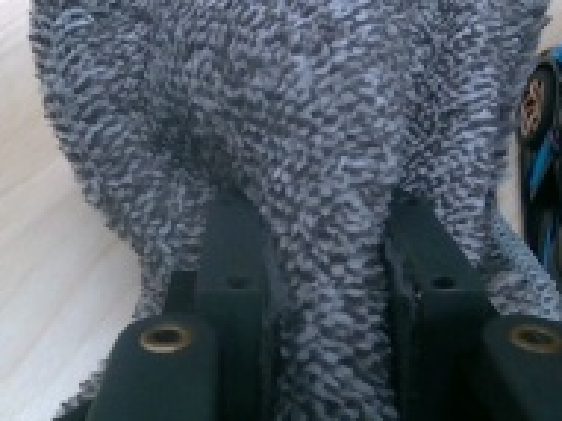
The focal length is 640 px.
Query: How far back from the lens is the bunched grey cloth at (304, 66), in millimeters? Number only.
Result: 81
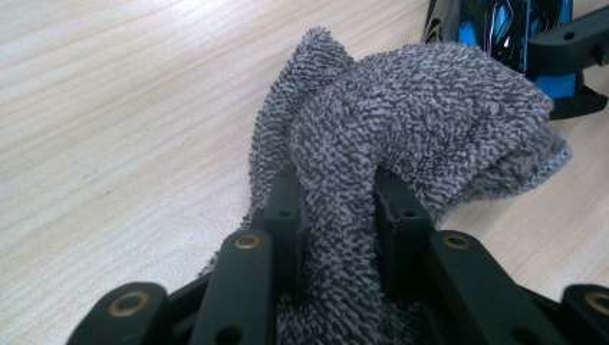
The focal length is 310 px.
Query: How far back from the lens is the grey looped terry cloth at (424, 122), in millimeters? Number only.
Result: 83
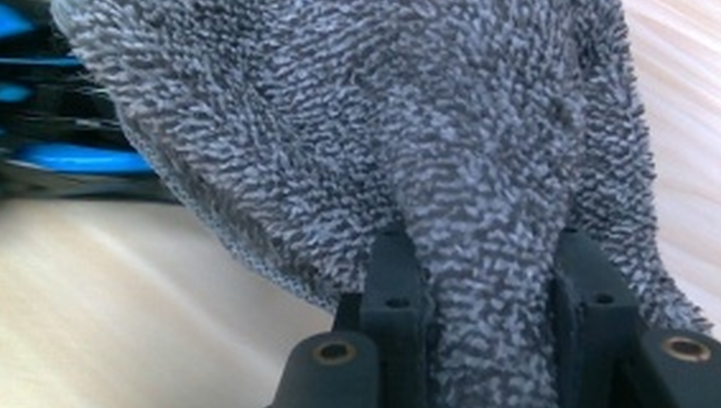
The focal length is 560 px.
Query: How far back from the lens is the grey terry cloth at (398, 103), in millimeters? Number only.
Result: 108
